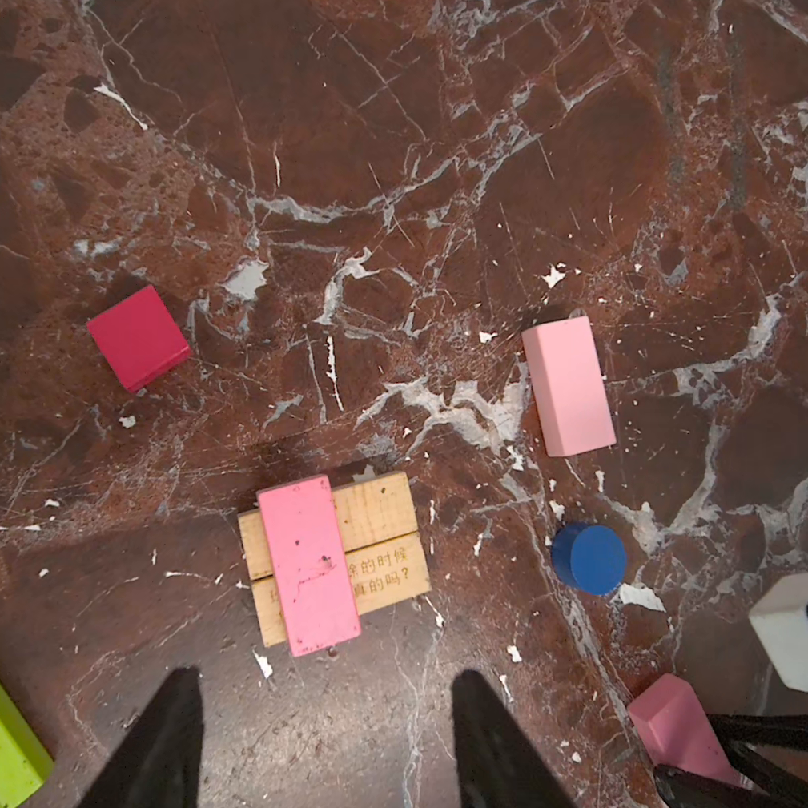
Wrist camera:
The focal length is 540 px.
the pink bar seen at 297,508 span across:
2.8 cm
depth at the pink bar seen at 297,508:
21.2 cm
